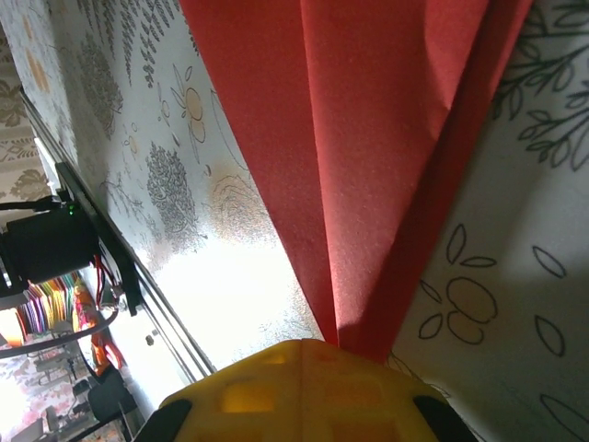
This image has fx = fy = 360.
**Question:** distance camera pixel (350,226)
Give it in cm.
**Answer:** 7 centimetres.

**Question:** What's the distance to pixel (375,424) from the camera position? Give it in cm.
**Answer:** 6 centimetres.

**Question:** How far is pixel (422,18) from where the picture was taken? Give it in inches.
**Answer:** 2 inches.

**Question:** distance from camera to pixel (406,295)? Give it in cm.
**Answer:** 7 centimetres.

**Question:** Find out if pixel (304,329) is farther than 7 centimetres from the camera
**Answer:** Yes.

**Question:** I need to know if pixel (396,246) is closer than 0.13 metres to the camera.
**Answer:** Yes.

